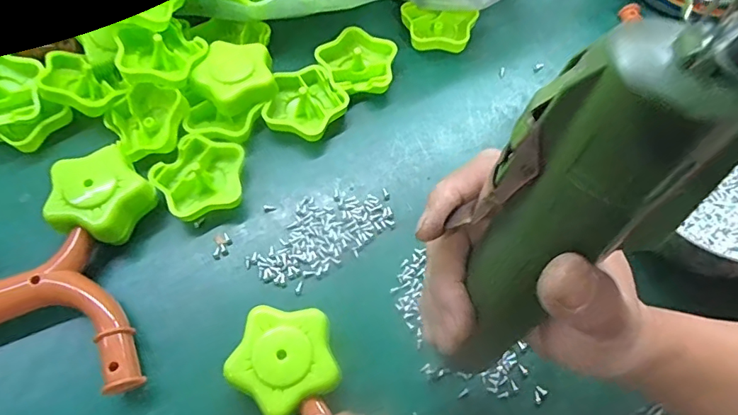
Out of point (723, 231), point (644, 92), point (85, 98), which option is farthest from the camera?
point (85, 98)

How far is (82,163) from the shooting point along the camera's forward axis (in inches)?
13.17

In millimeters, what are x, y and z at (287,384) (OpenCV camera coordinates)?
(-47, 102, 281)

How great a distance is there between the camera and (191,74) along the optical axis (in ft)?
1.24

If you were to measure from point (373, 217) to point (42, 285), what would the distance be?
0.22 meters

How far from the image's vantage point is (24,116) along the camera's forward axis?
0.36 m

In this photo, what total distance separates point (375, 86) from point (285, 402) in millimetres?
253

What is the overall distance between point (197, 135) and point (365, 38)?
0.547 feet

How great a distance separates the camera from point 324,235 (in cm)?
36.0

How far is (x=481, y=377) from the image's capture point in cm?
32.0

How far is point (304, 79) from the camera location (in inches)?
15.98

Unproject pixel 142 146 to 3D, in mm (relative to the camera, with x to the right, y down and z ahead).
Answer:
(-173, -47, 372)

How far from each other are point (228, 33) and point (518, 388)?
14.39 inches

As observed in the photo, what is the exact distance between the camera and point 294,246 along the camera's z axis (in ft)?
1.17

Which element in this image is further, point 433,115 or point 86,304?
point 433,115

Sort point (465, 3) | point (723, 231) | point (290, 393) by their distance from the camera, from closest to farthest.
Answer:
point (290, 393), point (723, 231), point (465, 3)

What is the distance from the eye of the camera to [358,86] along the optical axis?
407 millimetres

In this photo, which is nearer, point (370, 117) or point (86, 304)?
point (86, 304)

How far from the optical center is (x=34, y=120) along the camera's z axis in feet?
1.22

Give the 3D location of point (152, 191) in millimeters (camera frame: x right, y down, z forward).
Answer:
(-154, -11, 349)

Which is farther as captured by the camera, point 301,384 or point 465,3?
point 465,3

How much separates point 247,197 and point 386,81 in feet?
0.49

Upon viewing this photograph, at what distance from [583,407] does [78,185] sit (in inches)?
14.27
